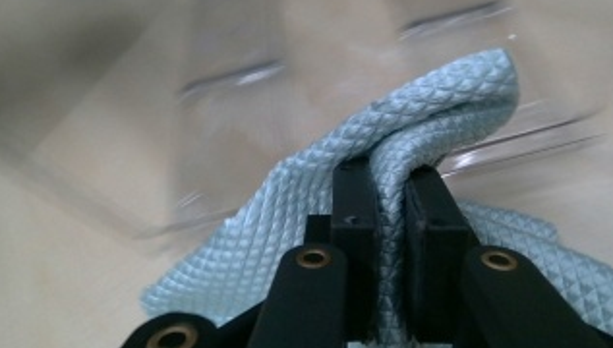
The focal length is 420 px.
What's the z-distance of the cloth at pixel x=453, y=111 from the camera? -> 9.3 centimetres
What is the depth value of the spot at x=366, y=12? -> 19.2 centimetres
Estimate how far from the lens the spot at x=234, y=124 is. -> 17.8 centimetres
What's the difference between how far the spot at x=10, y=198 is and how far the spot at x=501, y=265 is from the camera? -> 12.7 centimetres
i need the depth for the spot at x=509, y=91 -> 8.9 centimetres
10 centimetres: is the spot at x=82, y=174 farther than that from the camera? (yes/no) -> yes
